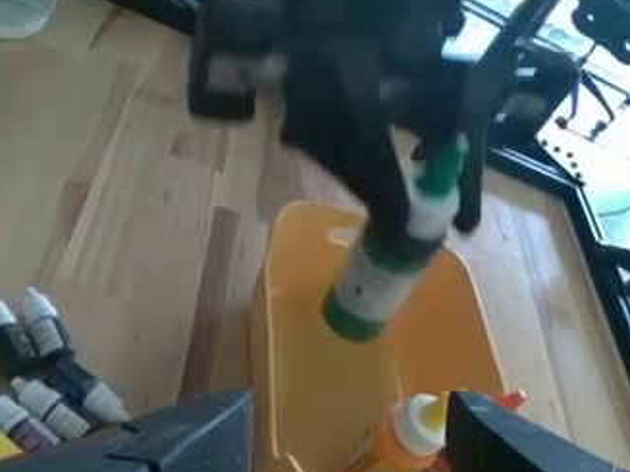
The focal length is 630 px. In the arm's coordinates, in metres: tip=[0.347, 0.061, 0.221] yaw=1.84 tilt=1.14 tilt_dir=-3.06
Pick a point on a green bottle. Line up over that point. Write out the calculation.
Green bottle: pixel (388, 249)
Where the gripper would land: below the picture
Gap right in the picture ≈ 0.056 m
Gap up in the picture ≈ 0.136 m
Picture right, in the arm's axes = (cos(yaw), sin(yaw)) = (cos(1.84), sin(1.84)) = (-0.266, 0.964)
Picture up, in the arm's axes = (-sin(yaw), cos(yaw)) = (-0.964, -0.266)
Move = gap right × picture right + gap up × picture up = 0.056 × (-0.266, 0.964) + 0.136 × (-0.964, -0.266) = (-0.146, 0.018) m
Target = tip + move = (0.347, 0.061) + (-0.146, 0.018) = (0.201, 0.079) m
Distance to move = √((-0.146)² + 0.018²) = 0.147 m
Lined up before moving (within 0.02 m)? 0.147 ≥ 0.02, so no
